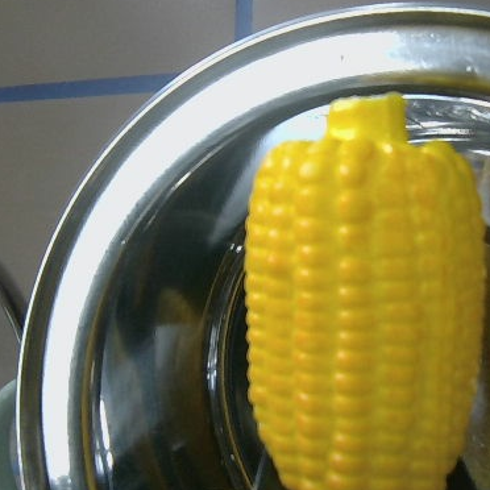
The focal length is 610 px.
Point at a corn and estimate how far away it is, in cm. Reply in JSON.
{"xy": [365, 243], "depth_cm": 11.5}
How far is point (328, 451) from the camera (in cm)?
12.2
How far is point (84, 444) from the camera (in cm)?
20.4
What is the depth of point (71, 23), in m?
0.359
